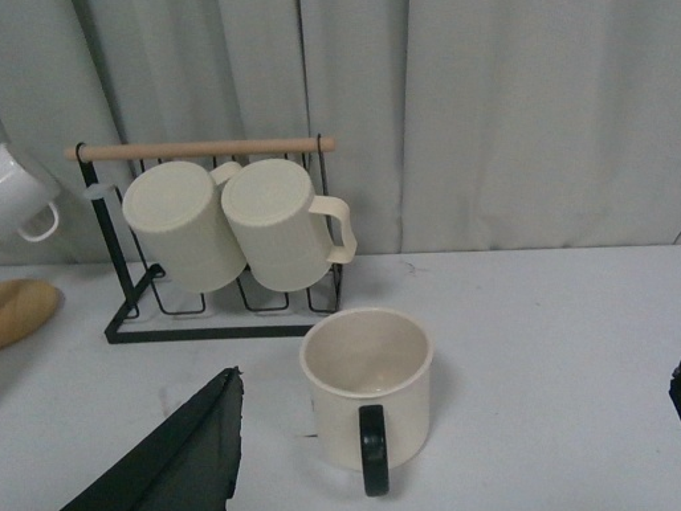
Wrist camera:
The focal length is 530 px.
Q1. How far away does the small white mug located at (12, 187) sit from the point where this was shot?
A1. Maybe 480 millimetres.

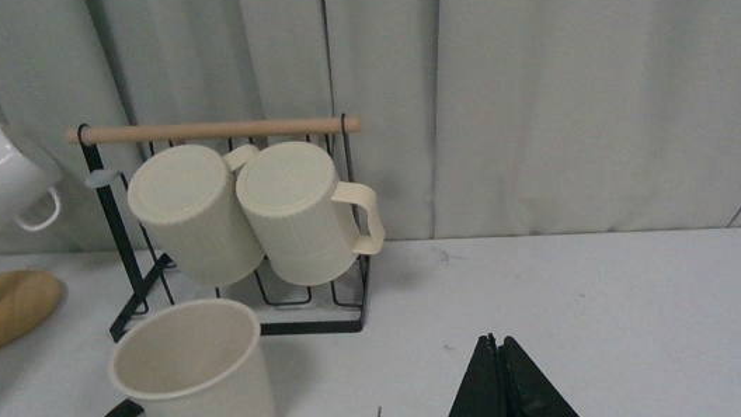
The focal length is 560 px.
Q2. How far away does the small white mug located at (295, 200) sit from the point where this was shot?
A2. Maybe 404 millimetres.

